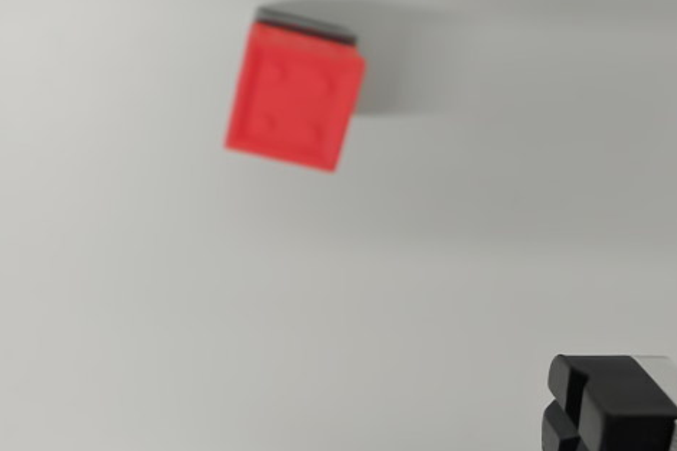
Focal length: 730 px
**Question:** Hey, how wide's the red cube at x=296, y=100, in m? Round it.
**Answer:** About 0.06 m

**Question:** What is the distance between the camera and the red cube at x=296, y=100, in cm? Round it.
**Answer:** About 33 cm

